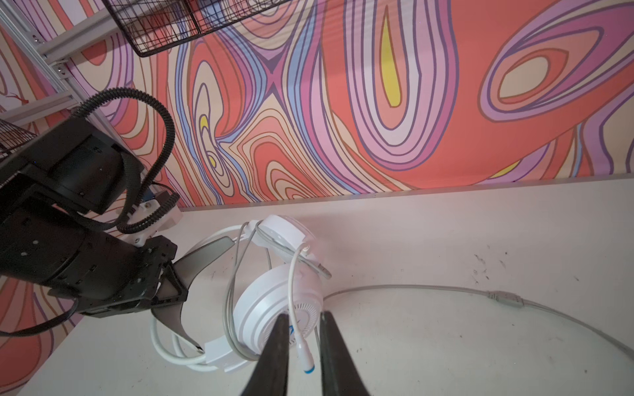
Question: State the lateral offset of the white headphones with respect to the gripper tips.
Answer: 2.7 centimeters left

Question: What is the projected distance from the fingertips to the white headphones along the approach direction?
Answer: 7.9 centimeters

